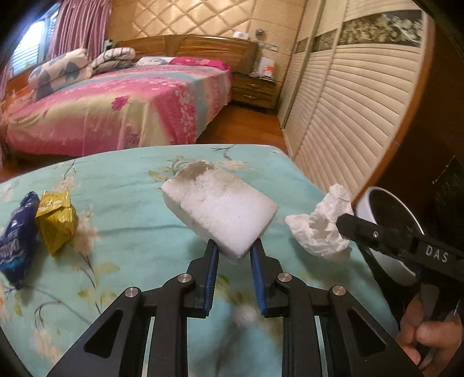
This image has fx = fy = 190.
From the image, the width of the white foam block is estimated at 5 centimetres.
